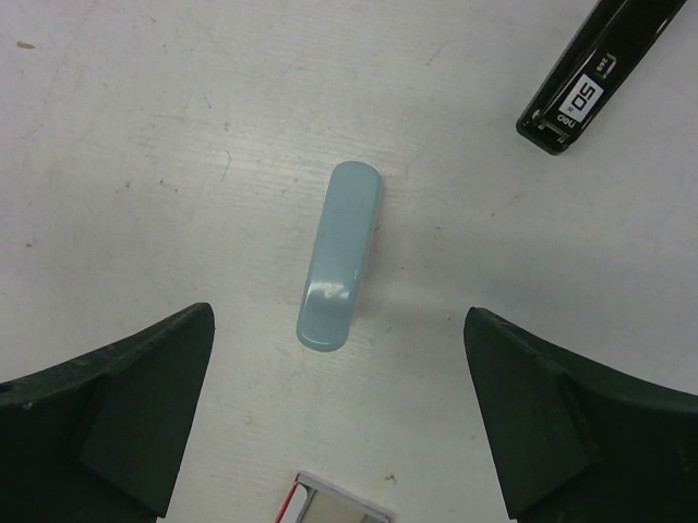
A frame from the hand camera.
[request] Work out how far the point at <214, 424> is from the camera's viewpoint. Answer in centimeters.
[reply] 29.2 centimeters
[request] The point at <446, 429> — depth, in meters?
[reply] 0.276 meters
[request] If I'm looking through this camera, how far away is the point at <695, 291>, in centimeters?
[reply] 25.3 centimeters
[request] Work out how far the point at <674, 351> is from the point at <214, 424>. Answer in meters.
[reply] 0.297 meters
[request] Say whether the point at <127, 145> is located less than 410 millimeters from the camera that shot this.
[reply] Yes
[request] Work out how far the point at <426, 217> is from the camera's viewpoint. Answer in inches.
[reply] 10.4 inches
